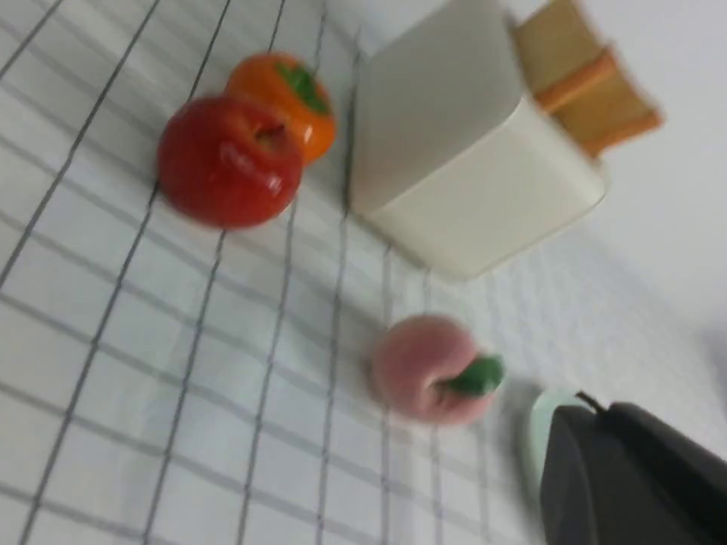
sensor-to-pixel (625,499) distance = 8.9 cm
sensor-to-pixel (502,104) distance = 45.7 cm
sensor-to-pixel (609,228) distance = 99.0 cm
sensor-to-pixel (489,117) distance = 45.8 cm
